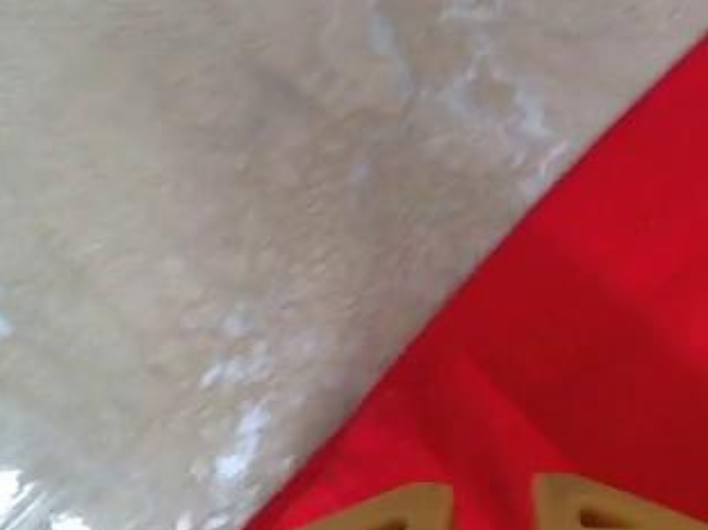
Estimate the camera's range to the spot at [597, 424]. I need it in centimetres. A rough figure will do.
~13 centimetres

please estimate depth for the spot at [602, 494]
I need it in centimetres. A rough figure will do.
~8 centimetres

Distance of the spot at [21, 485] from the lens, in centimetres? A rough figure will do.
~14 centimetres

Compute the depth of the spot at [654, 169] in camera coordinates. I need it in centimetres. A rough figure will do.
~13 centimetres

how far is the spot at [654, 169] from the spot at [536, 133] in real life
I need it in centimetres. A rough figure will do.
~2 centimetres

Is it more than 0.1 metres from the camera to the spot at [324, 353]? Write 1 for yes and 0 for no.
1

